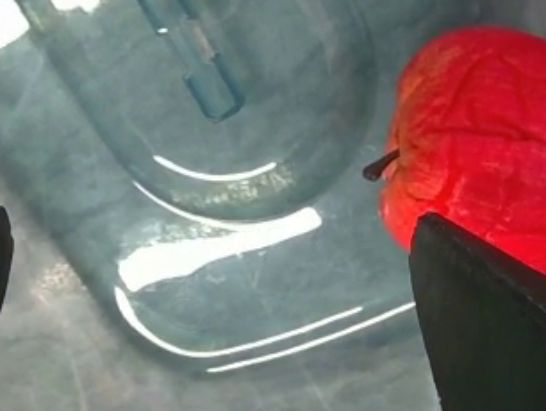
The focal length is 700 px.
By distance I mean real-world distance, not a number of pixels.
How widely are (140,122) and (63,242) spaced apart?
2.31 inches

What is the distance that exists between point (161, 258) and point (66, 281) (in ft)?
0.134

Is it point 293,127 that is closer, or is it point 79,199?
point 293,127

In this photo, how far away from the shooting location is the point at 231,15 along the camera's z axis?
222 millimetres

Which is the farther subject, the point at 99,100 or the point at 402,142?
the point at 99,100

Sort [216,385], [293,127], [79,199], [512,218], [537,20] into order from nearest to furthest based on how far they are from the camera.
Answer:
1. [512,218]
2. [537,20]
3. [293,127]
4. [79,199]
5. [216,385]

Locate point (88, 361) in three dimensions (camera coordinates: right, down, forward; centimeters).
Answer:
(-7.4, 6.2, 28.3)

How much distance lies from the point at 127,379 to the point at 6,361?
53 millimetres

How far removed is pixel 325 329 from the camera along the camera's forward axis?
262 mm

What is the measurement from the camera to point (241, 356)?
0.271 meters

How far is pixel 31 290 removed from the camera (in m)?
0.274

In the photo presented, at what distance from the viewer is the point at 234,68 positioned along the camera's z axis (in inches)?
9.00

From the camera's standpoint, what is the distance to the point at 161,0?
223mm

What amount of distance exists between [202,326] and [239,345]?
0.63 inches

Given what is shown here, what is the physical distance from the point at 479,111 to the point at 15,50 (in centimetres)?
16.0

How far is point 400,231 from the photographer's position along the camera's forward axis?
0.187 m

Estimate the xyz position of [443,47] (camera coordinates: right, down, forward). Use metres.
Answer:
(0.043, -0.040, 0.178)

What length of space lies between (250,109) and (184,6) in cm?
4.0

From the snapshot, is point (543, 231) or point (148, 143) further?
point (148, 143)

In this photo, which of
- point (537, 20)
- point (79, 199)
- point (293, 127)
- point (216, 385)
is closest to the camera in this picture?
point (537, 20)

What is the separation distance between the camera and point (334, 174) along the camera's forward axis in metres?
0.238

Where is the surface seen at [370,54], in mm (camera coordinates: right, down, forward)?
(31, -48, 221)

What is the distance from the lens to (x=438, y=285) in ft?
0.435
